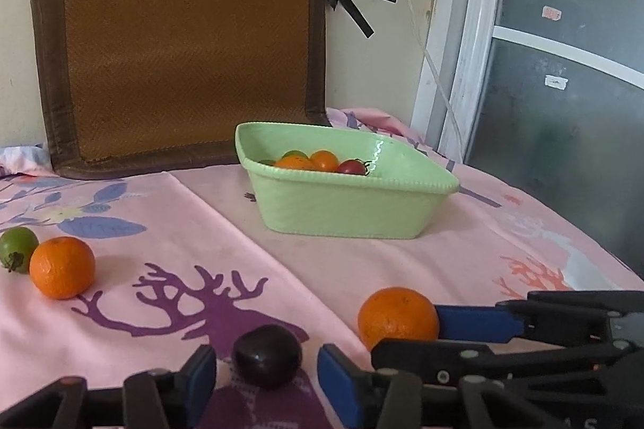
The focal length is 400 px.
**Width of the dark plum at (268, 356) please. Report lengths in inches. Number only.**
1.1

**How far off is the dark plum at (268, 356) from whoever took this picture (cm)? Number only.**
15.1

